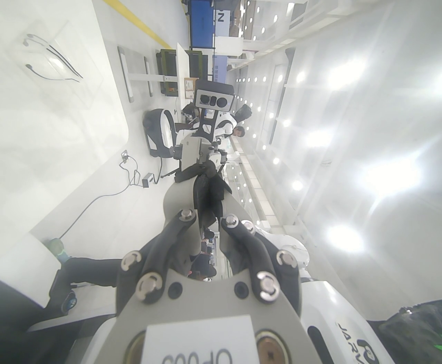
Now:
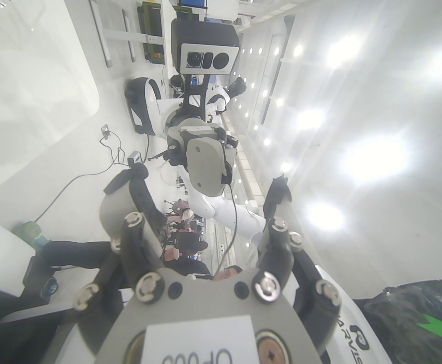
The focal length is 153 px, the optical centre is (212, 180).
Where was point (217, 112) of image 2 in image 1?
[225, 135]
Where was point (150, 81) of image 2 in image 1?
[165, 111]
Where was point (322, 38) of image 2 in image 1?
[322, 65]
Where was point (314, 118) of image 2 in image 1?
[322, 136]
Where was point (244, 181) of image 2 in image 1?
[255, 200]
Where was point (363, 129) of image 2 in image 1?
[375, 145]
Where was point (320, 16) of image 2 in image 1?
[319, 47]
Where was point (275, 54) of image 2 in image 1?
[279, 81]
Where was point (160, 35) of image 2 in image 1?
[175, 75]
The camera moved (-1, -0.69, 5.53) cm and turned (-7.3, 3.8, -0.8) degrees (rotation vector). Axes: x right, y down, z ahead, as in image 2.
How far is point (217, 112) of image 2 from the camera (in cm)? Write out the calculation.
Same point in image 1: (225, 135)
Lens distortion: small
Corrected for the turn = (225, 135) rotated by (7.3, -3.8, 0.8) degrees = (216, 113)
Disparity in x = 216 - 217 = -1 px, too small to triangulate
Depth by eye ≈ 217.0 cm
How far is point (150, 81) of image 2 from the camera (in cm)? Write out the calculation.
Same point in image 1: (165, 111)
Lens distortion: small
Corrected for the turn = (165, 111) rotated by (7.3, -3.8, 0.8) degrees = (151, 83)
Disparity in y = 83 - 81 = 2 px, too small to triangulate
Depth by eye ≈ 201.5 cm
